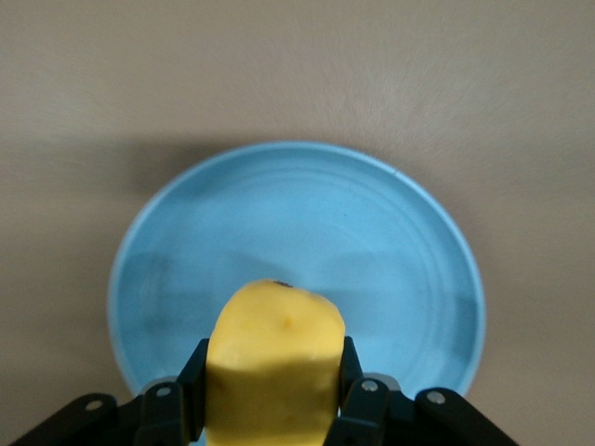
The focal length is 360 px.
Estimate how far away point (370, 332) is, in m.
0.209
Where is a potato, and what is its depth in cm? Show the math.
Location: (275, 344)
Edges: (206, 362), (339, 365)
Apparent size = √((339 − 206)² + (365 − 362)²) = 133 px
Physical size ≈ 5.0 cm
Distance = focal length × physical size / apparent size = 360 × 5.0 / 133 = 13.5 cm
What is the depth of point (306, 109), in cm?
18.8
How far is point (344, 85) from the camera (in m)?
0.184
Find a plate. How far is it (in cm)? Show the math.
Location: (317, 217)
Edges: (113, 266), (477, 271)
Apparent size = √((477 − 113)² + (271 − 266)²) = 364 px
Physical size ≈ 19.0 cm
Distance = focal length × physical size / apparent size = 360 × 19.0 / 364 = 18.8 cm
